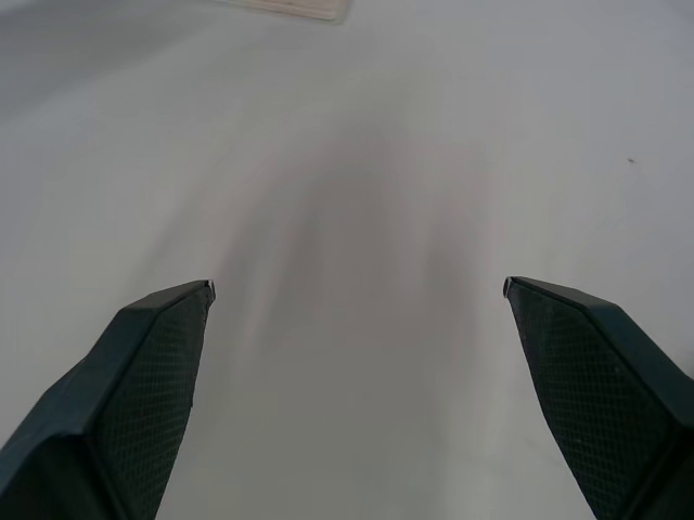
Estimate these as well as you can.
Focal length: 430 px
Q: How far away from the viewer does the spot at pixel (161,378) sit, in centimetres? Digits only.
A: 7.2
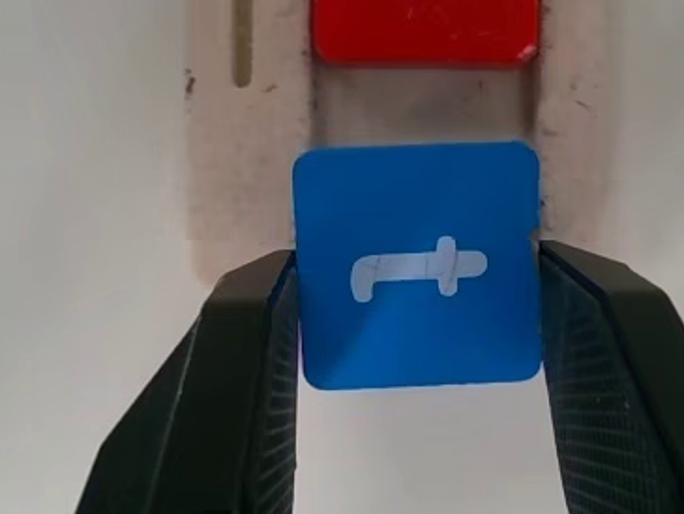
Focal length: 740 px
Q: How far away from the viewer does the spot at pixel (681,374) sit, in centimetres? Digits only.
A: 6.5
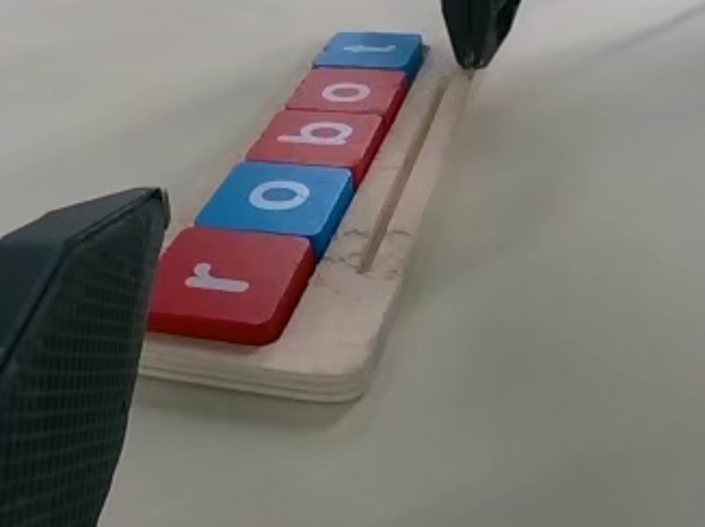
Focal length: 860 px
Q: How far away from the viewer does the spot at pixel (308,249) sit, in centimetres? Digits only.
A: 19.9
